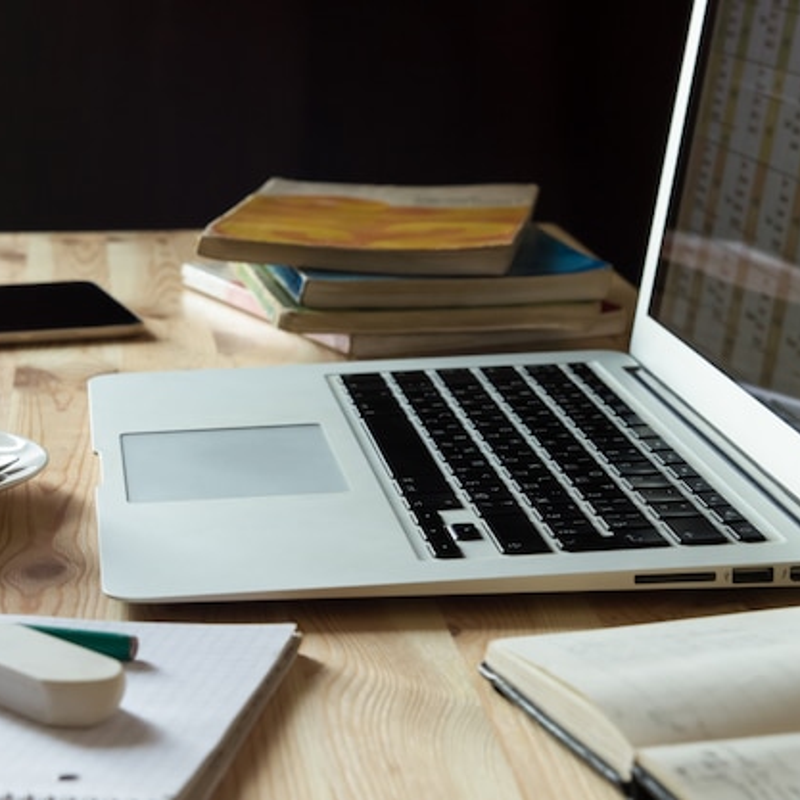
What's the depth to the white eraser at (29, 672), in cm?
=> 65 cm
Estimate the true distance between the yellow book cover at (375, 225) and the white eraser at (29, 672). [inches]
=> 21 in
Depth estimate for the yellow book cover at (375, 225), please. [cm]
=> 116 cm
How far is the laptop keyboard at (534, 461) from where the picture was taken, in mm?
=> 855 mm
